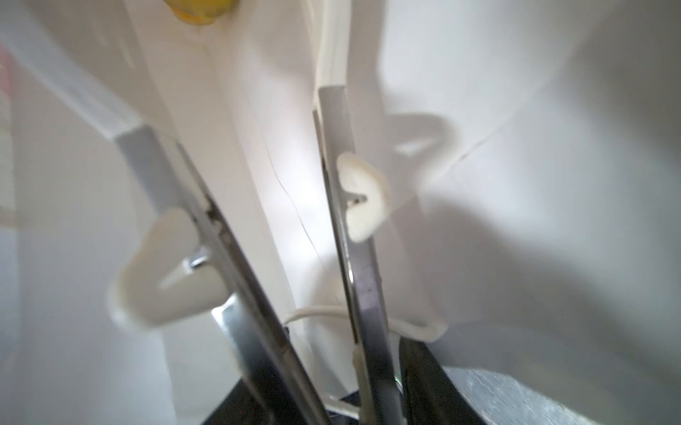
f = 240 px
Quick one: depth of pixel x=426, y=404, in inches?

2.6 in

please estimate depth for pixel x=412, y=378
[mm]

75 mm

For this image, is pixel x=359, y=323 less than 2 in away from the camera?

No

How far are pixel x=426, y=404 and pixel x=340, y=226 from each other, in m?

0.052 m

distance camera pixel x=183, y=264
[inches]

2.6 in

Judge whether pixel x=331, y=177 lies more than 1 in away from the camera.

Yes

